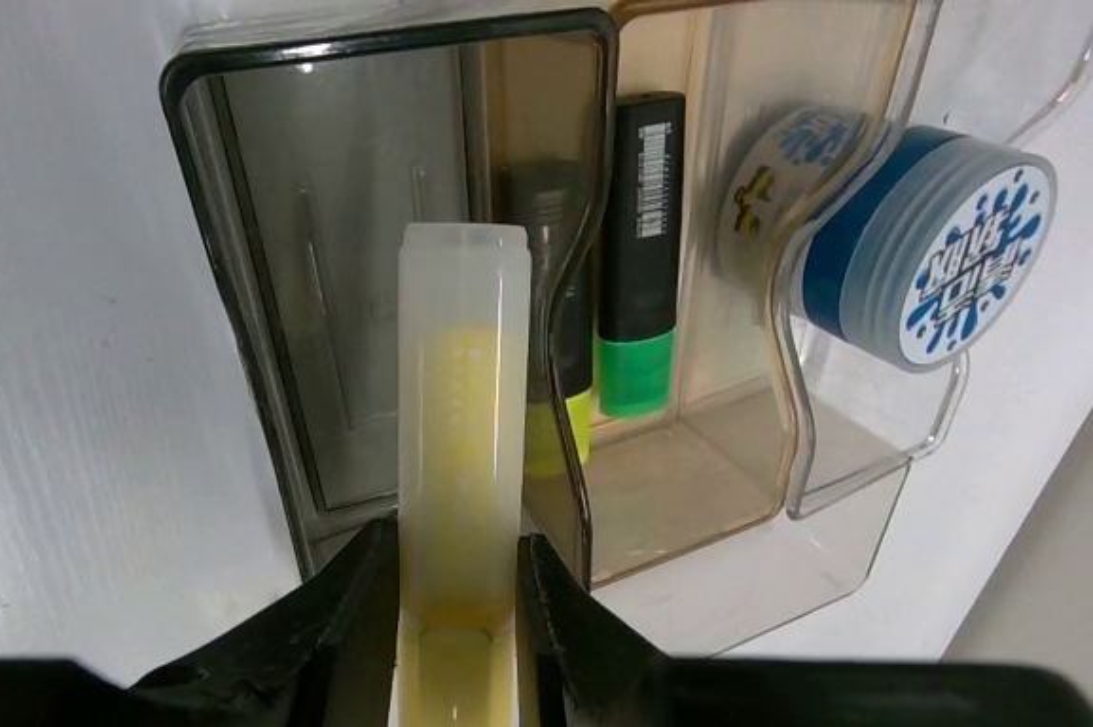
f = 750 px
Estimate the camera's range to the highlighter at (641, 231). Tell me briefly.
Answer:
Roughly 22.4 centimetres from the viewpoint.
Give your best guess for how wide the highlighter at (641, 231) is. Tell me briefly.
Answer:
Best guess: 2.5 centimetres.
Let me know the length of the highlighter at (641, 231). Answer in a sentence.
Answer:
It measures roughly 10.5 centimetres.
